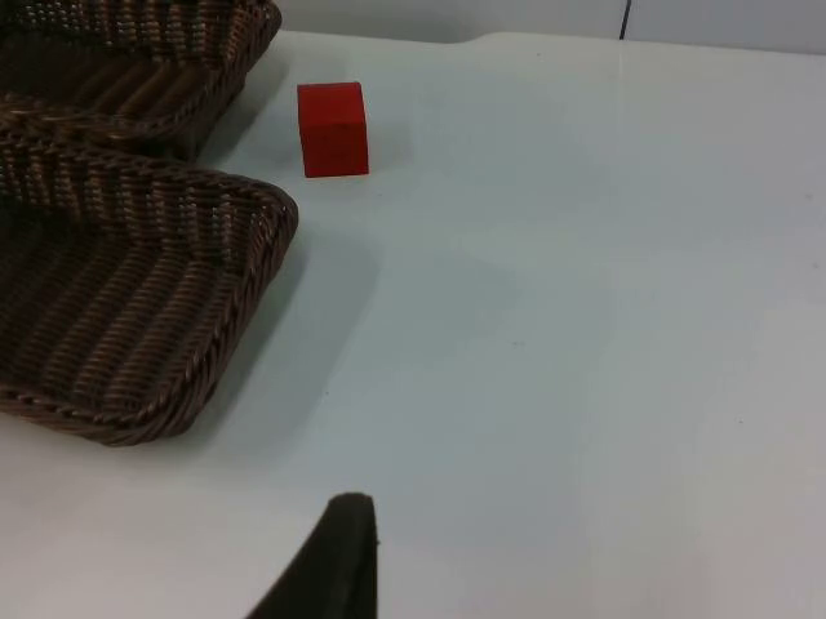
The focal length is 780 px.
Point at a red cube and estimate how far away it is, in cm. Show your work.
Pixel: (333, 127)
Opposite edges: (330, 83), (335, 176)
Size in the image = √((335 - 330)² + (176 - 83)²) = 93 px
Real size ≈ 6.7 cm
Distance = focal length · real size / size in the image = 780 · 6.7 / 93 = 56.2 cm
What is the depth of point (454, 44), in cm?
72.1
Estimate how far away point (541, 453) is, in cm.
44.0
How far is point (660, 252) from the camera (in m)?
0.545
